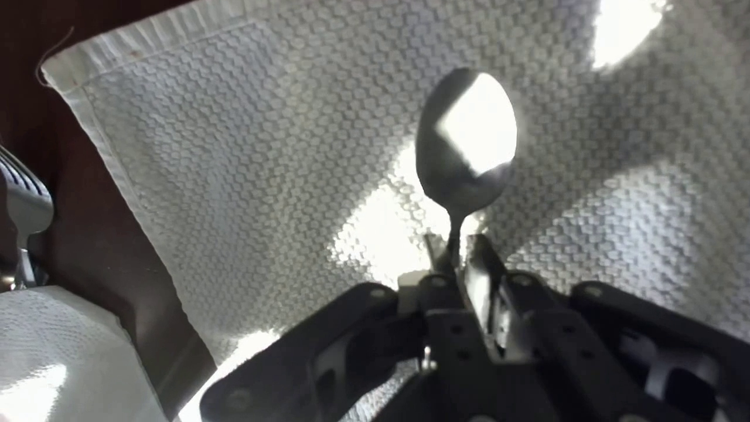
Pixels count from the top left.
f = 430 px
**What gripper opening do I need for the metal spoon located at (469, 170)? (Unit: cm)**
Probably around 3.2 cm.

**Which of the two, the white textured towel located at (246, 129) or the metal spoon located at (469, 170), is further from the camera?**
The white textured towel sits farther back.

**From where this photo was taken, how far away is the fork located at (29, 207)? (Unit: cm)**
Around 22.3 cm.

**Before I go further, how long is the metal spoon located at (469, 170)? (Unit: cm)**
I'd say 4.9 cm.

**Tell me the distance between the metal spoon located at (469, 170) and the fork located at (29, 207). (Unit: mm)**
Looks like 226 mm.

